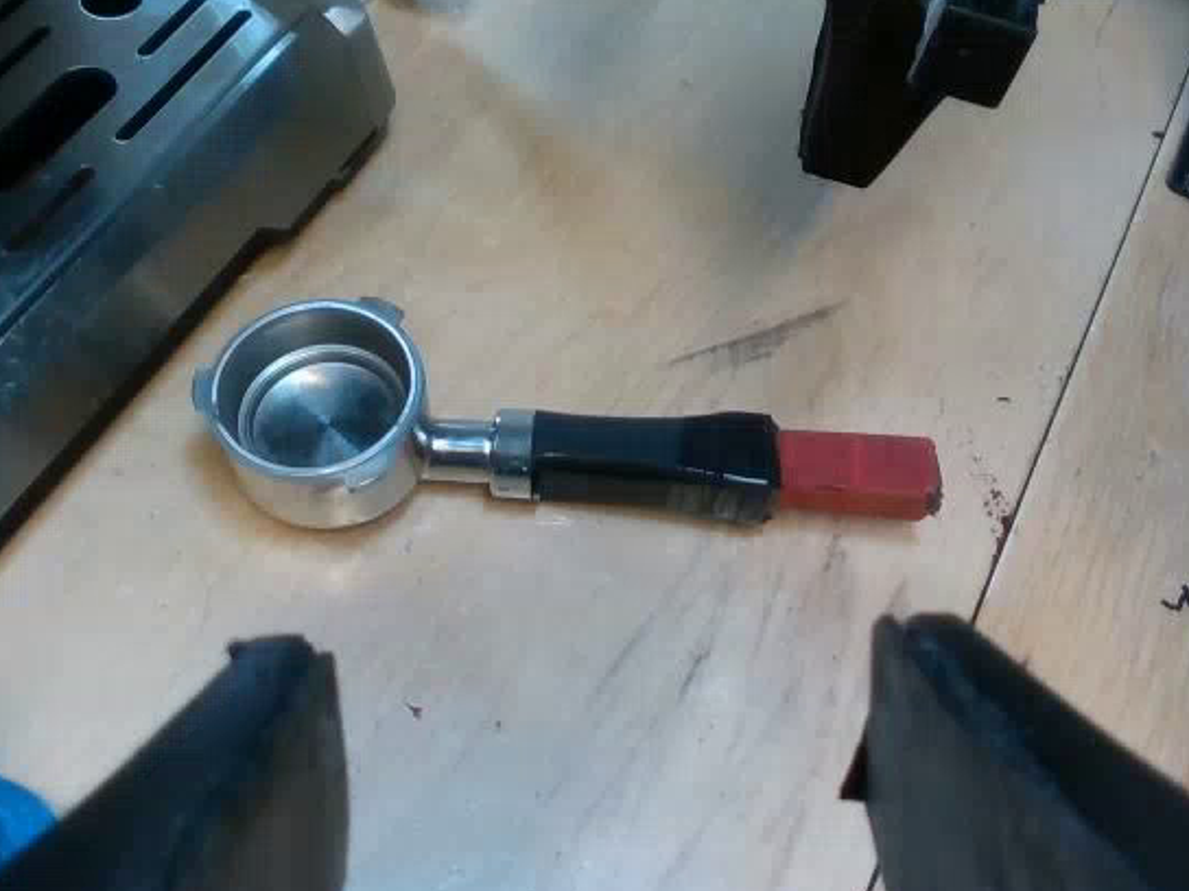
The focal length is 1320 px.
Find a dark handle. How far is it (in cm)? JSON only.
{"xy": [700, 464], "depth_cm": 37.3}
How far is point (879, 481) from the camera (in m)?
0.38
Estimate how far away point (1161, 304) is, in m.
0.46
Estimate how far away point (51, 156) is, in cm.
38.6
